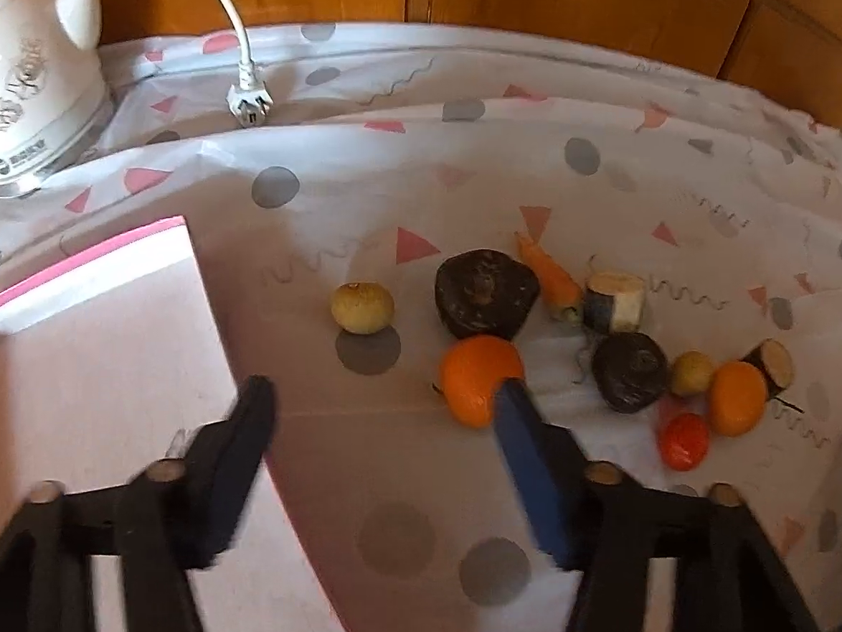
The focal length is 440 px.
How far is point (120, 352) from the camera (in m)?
0.194
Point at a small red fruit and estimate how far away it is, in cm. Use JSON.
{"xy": [683, 441], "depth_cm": 16.1}
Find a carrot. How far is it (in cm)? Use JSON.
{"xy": [549, 274], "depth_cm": 22.1}
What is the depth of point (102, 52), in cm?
33.3
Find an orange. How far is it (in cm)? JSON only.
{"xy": [477, 378], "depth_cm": 16.6}
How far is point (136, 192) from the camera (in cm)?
24.3
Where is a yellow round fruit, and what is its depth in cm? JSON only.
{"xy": [362, 308], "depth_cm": 19.8}
